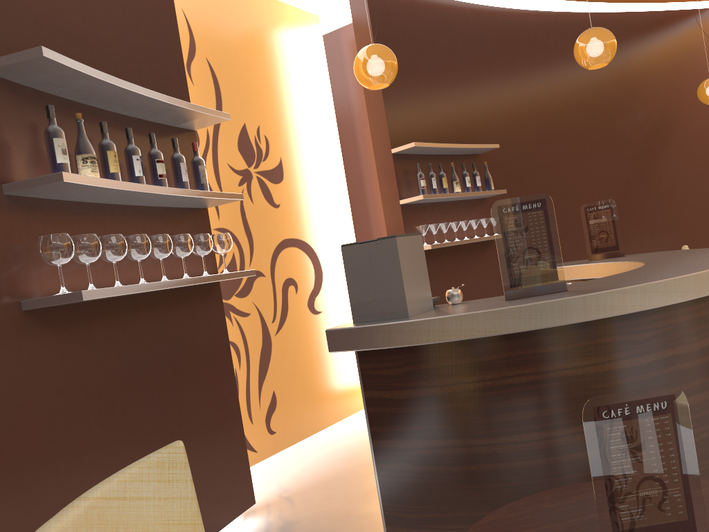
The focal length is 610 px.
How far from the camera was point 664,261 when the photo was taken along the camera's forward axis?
3.26 m

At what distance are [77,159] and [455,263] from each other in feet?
12.8

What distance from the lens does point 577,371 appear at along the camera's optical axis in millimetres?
2329

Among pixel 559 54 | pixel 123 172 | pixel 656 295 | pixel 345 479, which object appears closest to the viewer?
pixel 656 295

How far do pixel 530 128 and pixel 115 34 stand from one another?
4741 millimetres

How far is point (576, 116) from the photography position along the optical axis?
6.94 metres

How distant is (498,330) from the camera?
229 centimetres

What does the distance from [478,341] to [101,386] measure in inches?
61.1

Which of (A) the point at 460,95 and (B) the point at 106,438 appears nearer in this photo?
(B) the point at 106,438

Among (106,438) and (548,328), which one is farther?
(106,438)

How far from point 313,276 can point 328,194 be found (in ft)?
2.77

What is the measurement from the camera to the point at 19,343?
2155mm

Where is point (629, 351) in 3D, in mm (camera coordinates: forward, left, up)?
(2358, -1054, -328)

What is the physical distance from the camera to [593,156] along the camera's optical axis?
23.0 feet

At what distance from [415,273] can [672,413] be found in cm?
146

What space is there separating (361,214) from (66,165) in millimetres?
4296

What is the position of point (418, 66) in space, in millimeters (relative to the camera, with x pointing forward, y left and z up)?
(5697, -594, 1853)

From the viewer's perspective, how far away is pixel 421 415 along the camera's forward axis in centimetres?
243

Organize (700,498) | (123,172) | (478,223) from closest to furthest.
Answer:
(700,498), (123,172), (478,223)

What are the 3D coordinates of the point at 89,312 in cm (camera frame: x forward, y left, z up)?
(255, 110, -19)

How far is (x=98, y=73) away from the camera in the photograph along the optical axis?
8.03 feet

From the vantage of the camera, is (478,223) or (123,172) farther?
(478,223)

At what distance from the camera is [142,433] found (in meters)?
2.75
